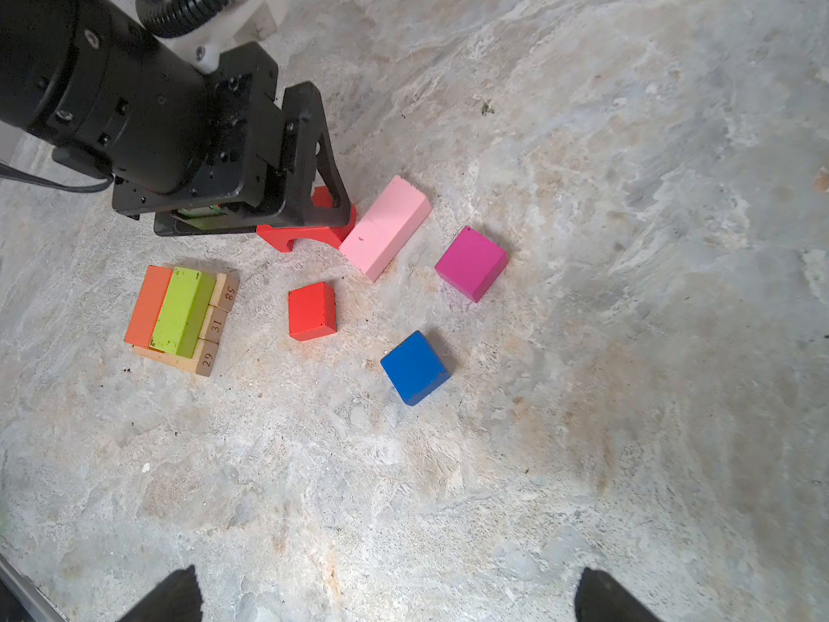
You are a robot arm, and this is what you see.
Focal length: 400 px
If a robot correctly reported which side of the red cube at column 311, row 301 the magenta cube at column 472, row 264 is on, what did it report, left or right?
right
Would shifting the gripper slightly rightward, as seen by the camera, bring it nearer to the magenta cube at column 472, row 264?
yes
